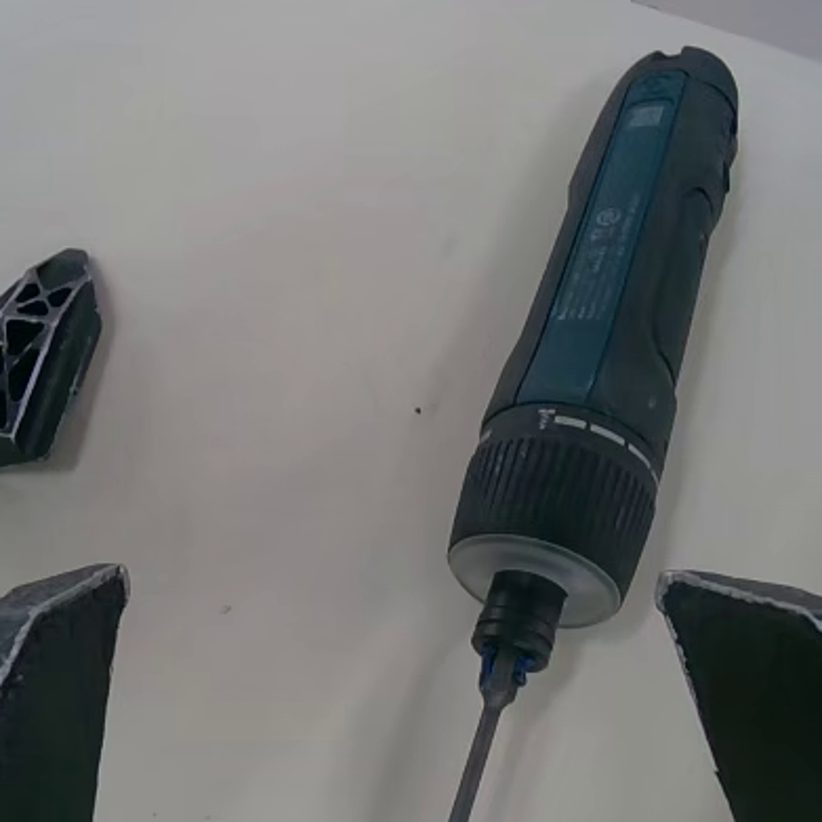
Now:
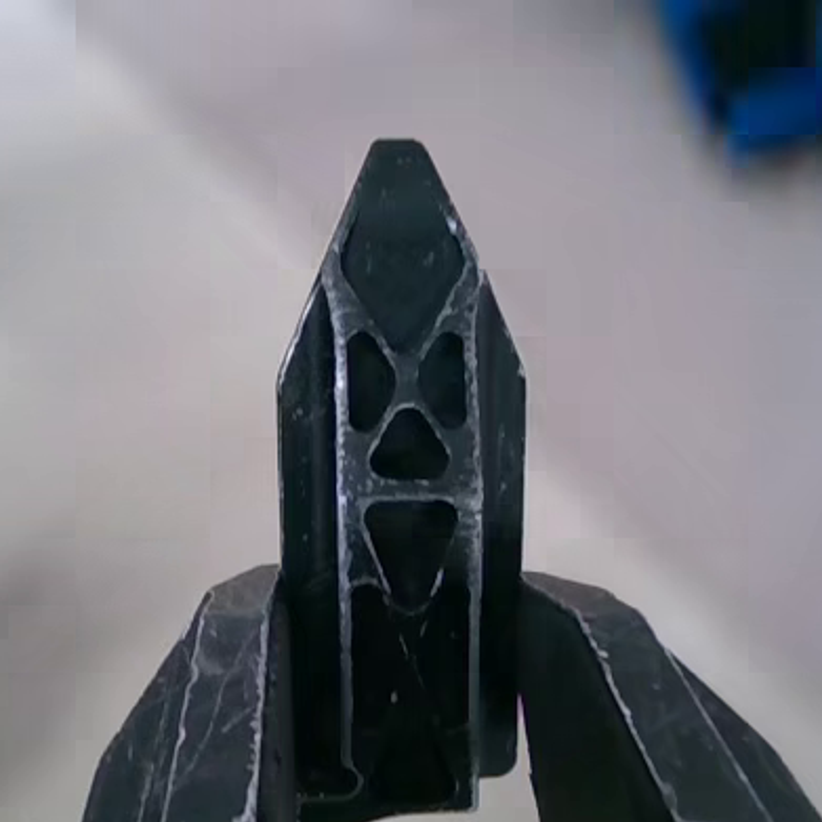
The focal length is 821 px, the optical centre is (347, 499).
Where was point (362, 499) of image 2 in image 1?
moved
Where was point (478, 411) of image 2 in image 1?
moved
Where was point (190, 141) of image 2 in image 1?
out of view
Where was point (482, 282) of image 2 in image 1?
moved
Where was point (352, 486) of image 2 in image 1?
moved
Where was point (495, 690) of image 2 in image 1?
on the gripper
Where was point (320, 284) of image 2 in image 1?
moved
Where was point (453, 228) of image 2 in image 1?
moved
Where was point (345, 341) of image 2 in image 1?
moved
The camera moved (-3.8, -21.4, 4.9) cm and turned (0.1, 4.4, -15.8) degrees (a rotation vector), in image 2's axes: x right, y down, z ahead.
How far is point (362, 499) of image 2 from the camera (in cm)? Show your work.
Match in image 1: it moved, so can't triangulate
Depth by eye ~ 8.1 cm
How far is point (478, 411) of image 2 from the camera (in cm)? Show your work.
Match in image 1: it moved, so can't triangulate
Depth by eye ~ 8.3 cm
